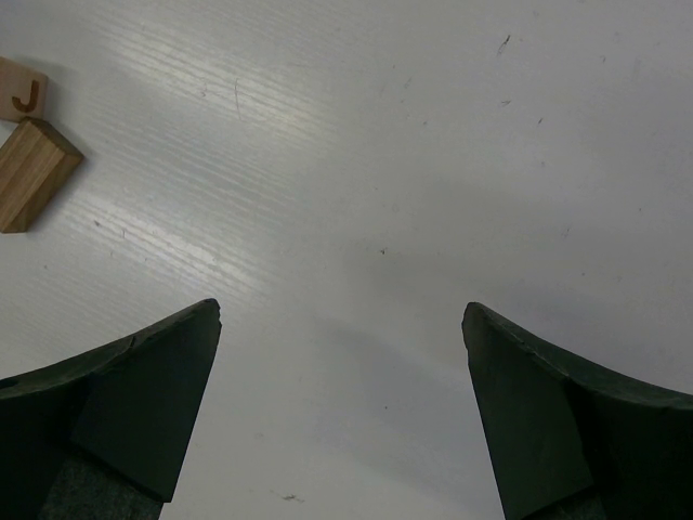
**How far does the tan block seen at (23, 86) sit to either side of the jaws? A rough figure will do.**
Left by 169 mm

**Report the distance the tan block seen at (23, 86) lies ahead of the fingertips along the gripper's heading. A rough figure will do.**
Roughly 127 mm

